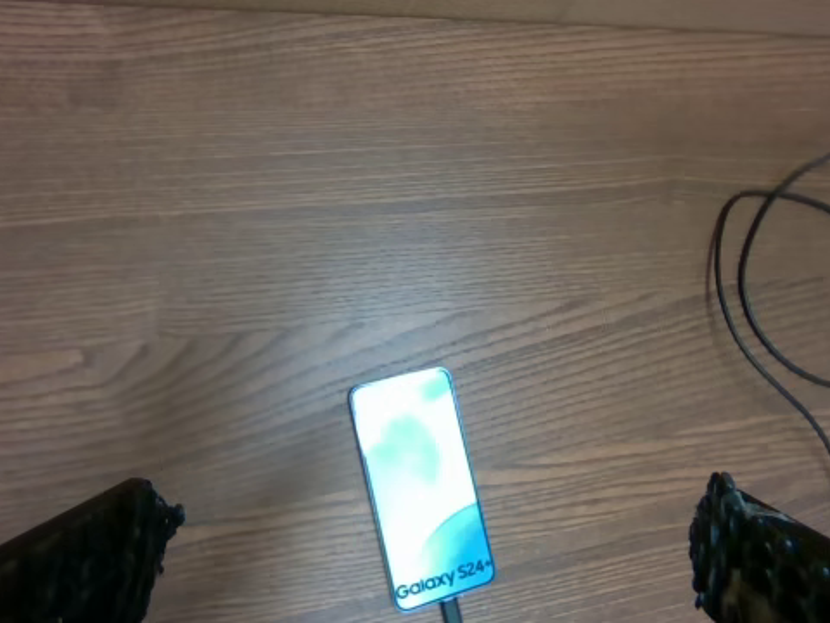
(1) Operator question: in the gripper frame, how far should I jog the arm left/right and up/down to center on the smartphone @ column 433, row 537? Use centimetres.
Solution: Left: 0.2 cm; down: 24.4 cm.
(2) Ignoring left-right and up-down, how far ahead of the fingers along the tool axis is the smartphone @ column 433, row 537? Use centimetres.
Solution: 21.5 cm.
